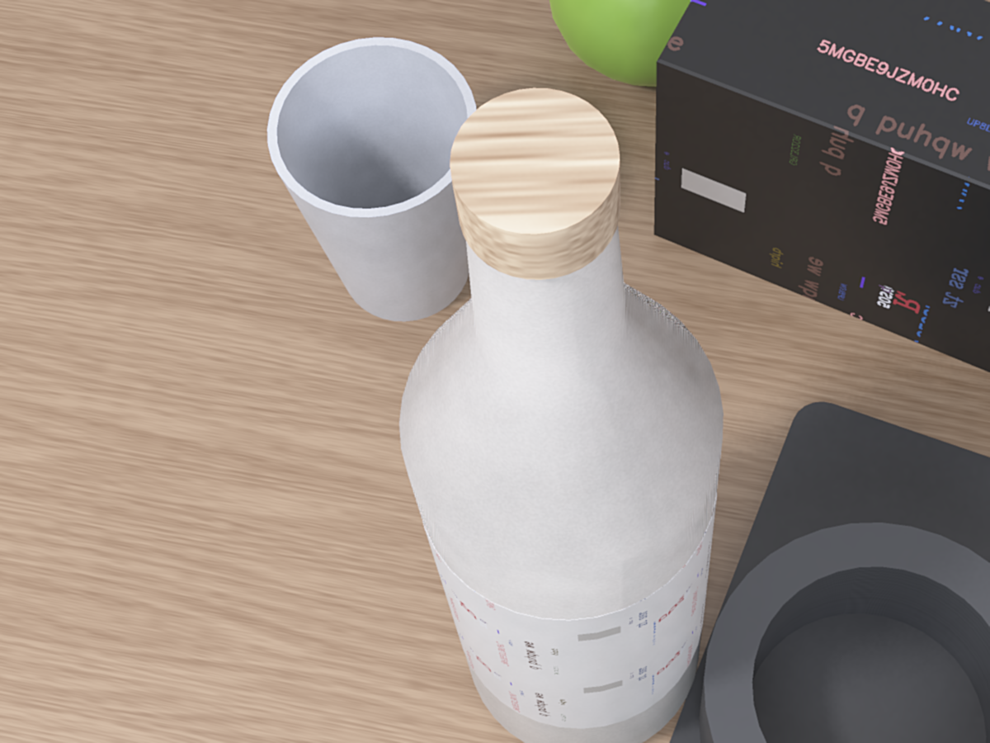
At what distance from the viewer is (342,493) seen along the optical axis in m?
0.618

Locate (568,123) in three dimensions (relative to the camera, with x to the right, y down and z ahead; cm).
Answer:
(1.3, -4.4, 31.9)

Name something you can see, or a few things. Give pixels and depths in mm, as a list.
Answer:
- bottle (563,441): 377 mm

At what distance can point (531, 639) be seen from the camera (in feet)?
1.499

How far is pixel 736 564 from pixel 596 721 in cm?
9.3

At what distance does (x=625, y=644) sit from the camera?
1.525 ft

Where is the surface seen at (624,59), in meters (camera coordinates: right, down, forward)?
(0.046, -0.111, 0.639)

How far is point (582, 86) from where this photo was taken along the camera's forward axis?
0.681 m

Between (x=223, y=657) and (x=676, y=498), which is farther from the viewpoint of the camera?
(x=223, y=657)

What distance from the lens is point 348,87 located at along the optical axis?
598 mm

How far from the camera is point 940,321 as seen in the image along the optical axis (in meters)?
0.605

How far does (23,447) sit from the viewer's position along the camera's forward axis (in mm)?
635

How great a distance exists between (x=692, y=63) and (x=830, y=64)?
4.2 cm

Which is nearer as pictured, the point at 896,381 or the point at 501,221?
the point at 501,221

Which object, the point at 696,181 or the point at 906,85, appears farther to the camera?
the point at 696,181

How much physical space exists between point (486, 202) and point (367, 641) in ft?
1.014

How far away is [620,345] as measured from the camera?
14.54 inches

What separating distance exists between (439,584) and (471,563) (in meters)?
0.184
